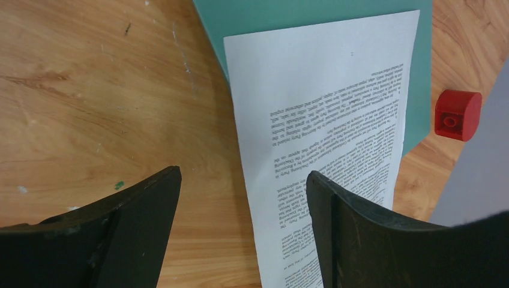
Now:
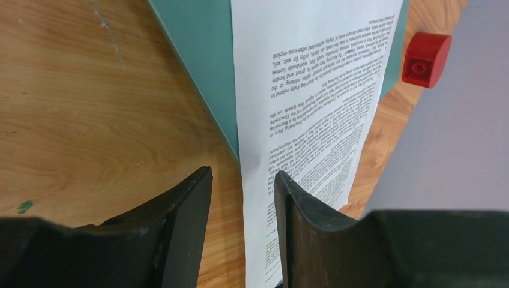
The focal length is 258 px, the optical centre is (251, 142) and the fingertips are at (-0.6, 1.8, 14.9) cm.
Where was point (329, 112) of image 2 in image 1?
[341, 155]
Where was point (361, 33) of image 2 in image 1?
[365, 85]
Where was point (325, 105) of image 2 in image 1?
[334, 149]
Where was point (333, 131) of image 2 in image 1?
[350, 171]
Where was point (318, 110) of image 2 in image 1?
[327, 153]
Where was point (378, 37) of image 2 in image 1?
[387, 85]
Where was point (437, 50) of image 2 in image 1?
[466, 104]
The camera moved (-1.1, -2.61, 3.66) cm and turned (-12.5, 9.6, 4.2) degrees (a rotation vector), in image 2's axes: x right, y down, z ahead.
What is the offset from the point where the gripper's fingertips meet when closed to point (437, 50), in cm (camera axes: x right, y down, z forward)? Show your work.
Match in image 1: (466, 104)
Lens distortion: small
Without the rotation = (466, 104) rotated by (12.5, -9.6, -4.2) degrees = (406, 38)
Disparity in x = 406 − 437 = -31 px
Pixels from centre = 406 − 251 = 155 px
Depth = (focal length × move right − pixels from centre × move ahead) ÷ disparity = (258 × (-1.1) − 155 × 3.66) ÷ (-31) = (-283.8 − 567.3) ÷ (-31) = -851.1 ÷ (-31) = 27.5 cm
Right of the camera ≈ 20.1 cm
Down from the camera ≈ -10.0 cm
Offset = (right, down, depth) − fingertips = (20.1, -10.0, 27.5) − (-0.6, 1.8, 14.9) = (20.7, -11.8, 12.6) cm
Would the fingertips close on that exact spot? no
